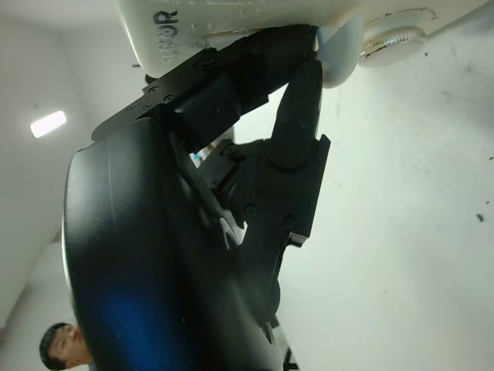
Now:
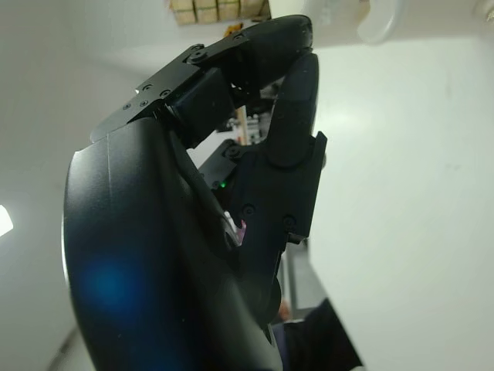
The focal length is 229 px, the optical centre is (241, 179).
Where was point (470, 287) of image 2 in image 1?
[353, 326]
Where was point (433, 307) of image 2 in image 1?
[330, 335]
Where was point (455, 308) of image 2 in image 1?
[345, 340]
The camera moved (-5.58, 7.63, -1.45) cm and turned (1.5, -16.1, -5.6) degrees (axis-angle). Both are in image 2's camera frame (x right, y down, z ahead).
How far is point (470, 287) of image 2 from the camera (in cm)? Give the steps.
In image 1: (353, 326)
Lens distortion: too large to triangulate
Depth by eye: about 22.0 cm
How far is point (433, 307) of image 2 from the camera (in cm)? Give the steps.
In image 1: (330, 335)
Lens distortion: small
Without the rotation = (330, 335) rotated by (-1.5, 16.1, 5.6) degrees = (398, 383)
Parallax in y = 383 - 307 = 76 px
Pixels from centre = 383 - 179 = 204 px
Depth = (focal length * move down - pixels from centre * move ahead) / parallax = (229 * 7.63 - 204 * (-1.45)) / 76 = (1747.27 - (-295.8)) / 76 = 2043.07 / 76 = 26.9 cm
